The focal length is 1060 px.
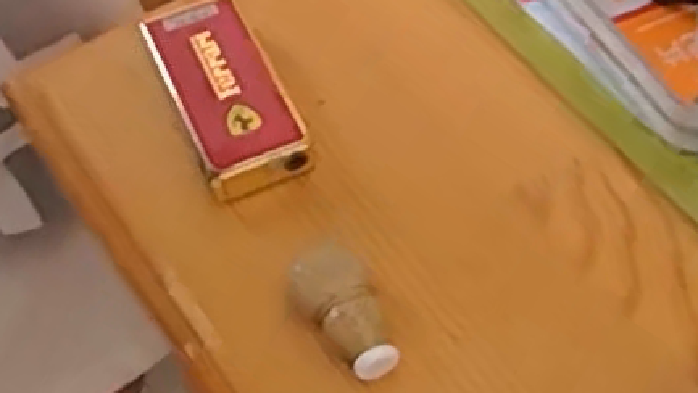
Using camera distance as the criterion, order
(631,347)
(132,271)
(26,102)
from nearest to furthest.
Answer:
(631,347) → (132,271) → (26,102)

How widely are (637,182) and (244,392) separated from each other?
0.441 feet

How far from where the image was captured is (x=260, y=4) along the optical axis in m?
0.383

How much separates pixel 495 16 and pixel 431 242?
3.75 inches

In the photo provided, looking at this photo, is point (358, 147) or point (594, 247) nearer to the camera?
point (594, 247)

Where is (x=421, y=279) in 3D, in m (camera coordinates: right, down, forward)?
(0.021, 0.024, 0.311)

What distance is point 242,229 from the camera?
328mm

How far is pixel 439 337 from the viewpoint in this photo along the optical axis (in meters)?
0.299

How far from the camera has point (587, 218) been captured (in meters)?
0.318

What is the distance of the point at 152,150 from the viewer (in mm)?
349

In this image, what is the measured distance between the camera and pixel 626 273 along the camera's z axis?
0.307 metres

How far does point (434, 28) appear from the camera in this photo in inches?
14.61

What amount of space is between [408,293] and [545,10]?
12.4 centimetres

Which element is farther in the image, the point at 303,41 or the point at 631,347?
the point at 303,41

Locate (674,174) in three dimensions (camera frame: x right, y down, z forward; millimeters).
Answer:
(101, -7, 321)

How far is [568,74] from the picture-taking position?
0.352 m

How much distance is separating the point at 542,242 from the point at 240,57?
0.115 m

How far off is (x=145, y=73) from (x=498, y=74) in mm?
118

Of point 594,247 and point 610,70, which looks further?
point 610,70

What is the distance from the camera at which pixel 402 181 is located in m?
0.336

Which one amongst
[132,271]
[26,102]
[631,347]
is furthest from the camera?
[26,102]

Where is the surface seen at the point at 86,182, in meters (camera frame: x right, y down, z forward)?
(-0.082, -0.004, 0.345)

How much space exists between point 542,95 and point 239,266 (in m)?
0.114
